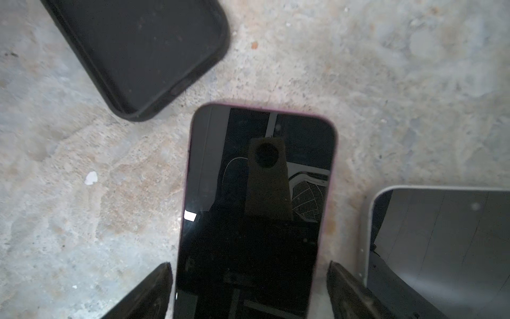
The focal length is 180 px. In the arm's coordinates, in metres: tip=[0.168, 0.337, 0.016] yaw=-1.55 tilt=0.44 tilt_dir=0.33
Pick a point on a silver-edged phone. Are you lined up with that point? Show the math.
Silver-edged phone: at (441, 242)
Spot straight below the gripper: (243, 274)
Offset right in the image ≈ 0.091 m
Offset up in the image ≈ 0.021 m
Image right, in the arm's axes = (cos(yaw), sin(yaw)) = (cos(-1.55), sin(-1.55)) = (0.021, -1.000)
Image up, in the arm's axes = (-sin(yaw), cos(yaw)) = (1.000, 0.021)
Move = offset right * image right + offset up * image up = 0.091 * (0.021, -1.000) + 0.021 * (1.000, 0.021) = (0.023, -0.091) m
New position = tip + move = (0.168, 0.337) + (0.023, -0.091) = (0.191, 0.246) m
Length of the move = sqrt(0.023^2 + (-0.091)^2) = 0.094 m
Lined up (within 0.02 m)? 0.094 >= 0.02, so no
